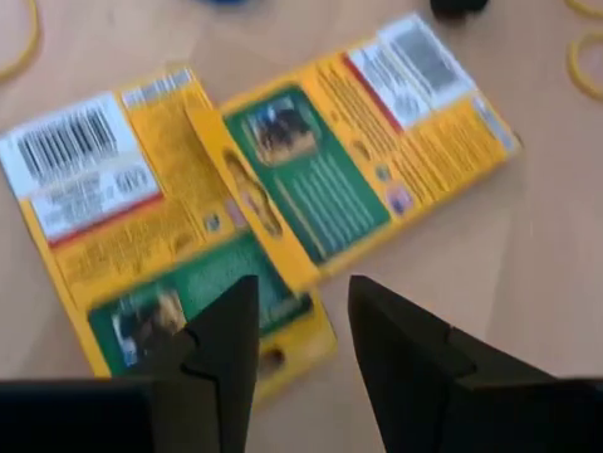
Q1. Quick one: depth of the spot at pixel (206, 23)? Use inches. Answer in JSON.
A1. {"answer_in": 6.5}

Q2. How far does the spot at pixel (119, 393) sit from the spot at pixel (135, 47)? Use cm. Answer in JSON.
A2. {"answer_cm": 15.6}

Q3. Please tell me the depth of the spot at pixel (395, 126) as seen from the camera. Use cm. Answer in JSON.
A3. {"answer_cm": 15.5}

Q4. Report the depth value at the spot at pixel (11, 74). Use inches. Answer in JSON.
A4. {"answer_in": 5.6}

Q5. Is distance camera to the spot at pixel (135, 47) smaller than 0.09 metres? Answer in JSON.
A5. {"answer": false}

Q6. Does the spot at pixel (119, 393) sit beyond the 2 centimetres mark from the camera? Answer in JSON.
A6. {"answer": true}

